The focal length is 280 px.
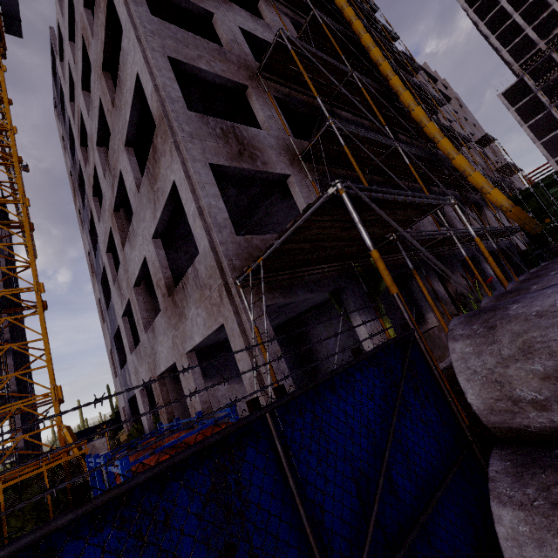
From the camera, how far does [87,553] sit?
42.9 inches

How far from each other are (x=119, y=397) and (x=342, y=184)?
71.8ft

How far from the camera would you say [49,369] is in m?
12.2

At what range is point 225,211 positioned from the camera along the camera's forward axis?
676 cm

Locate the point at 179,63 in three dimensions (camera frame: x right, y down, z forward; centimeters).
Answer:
(-304, -658, 851)

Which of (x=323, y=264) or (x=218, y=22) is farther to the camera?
(x=218, y=22)

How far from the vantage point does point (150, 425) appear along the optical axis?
13781mm

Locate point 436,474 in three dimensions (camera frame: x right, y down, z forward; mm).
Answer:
(1285, 1598, 2277)

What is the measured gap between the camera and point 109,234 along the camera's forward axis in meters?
14.7

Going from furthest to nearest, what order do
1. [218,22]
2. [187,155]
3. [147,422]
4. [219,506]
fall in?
1. [147,422]
2. [218,22]
3. [187,155]
4. [219,506]

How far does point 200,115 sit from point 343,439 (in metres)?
8.63

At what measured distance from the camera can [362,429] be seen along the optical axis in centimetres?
207

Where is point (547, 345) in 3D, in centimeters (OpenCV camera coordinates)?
(203, 50, 211)

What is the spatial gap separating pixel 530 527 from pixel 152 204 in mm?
9851

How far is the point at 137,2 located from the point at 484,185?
13.5 meters

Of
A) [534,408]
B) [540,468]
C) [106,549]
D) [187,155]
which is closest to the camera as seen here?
[106,549]

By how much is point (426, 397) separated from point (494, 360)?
67cm

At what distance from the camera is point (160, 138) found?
7.56 meters

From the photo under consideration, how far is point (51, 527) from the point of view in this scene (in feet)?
3.35

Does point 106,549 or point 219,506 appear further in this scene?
point 219,506

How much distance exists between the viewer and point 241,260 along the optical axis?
20.9ft

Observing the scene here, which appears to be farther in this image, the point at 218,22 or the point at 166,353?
the point at 218,22

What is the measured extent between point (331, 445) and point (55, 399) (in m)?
14.6
